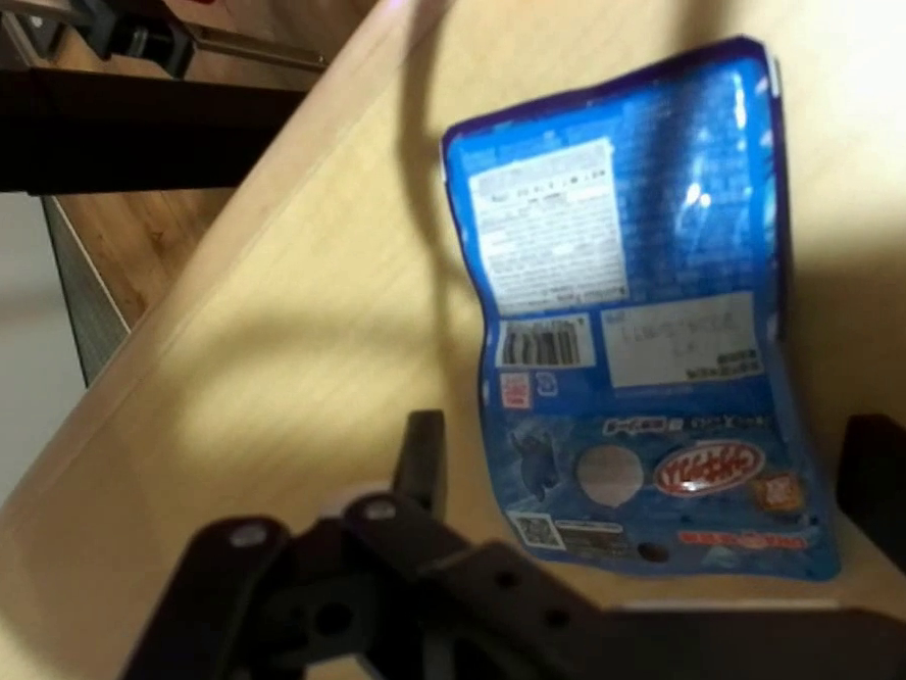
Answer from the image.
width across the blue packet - 3 inches.
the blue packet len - 5 inches.
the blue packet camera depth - 7 inches.
